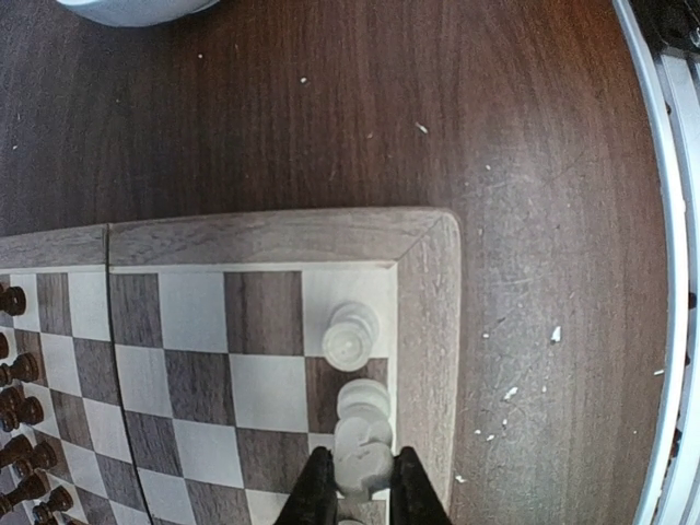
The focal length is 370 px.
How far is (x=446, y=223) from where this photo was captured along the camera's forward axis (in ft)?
0.401

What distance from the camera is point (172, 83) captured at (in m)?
0.155

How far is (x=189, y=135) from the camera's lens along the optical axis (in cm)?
15.5

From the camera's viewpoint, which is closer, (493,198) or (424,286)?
(424,286)

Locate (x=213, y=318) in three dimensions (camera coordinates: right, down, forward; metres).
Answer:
(-0.055, 0.017, 0.130)

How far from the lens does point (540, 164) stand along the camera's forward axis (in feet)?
0.464

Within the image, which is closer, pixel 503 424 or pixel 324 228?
pixel 324 228

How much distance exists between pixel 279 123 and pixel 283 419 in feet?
0.404

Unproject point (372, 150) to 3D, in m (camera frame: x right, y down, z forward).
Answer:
(0.005, -0.051, 0.148)

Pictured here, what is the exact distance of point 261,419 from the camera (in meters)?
0.130

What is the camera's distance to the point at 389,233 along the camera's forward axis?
4.87 inches

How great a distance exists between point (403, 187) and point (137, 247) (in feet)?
0.368

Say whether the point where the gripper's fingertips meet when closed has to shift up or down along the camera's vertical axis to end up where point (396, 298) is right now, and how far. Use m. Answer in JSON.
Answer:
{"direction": "up", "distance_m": 0.044}

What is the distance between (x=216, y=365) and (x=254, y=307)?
0.094 feet

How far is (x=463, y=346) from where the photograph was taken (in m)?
0.147

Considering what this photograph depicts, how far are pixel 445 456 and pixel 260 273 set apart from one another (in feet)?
0.318

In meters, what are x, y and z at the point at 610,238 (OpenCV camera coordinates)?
(0.113, -0.015, 0.140)

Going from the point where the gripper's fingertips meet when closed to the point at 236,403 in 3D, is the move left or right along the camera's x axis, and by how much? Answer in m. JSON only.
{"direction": "left", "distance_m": 0.049}

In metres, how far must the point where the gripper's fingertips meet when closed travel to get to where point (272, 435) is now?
0.052

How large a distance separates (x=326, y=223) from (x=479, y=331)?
0.252ft

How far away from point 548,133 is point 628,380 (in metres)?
0.122

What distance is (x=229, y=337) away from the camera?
0.426 ft

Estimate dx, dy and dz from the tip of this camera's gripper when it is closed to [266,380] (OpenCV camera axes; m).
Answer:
(-0.036, -0.013, 0.036)

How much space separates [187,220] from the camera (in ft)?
0.426
